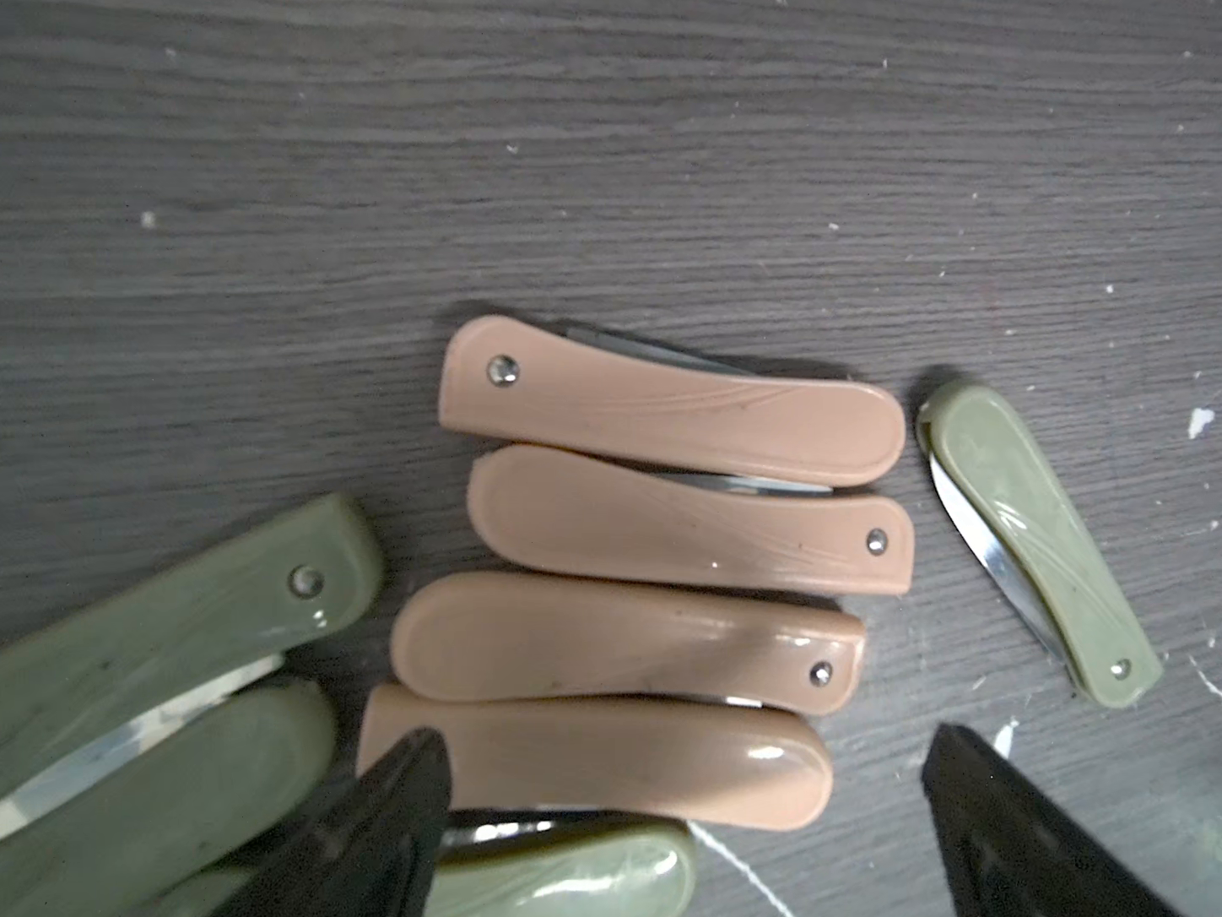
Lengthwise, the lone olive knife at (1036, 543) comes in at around 9.8 centimeters.
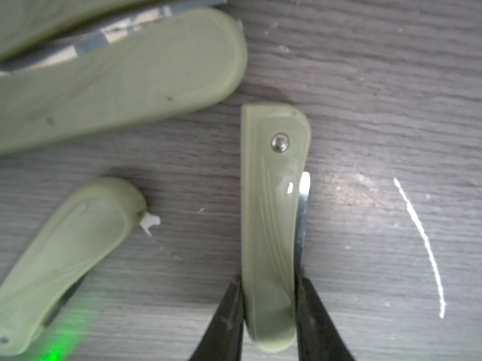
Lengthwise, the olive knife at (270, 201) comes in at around 8.8 centimeters.
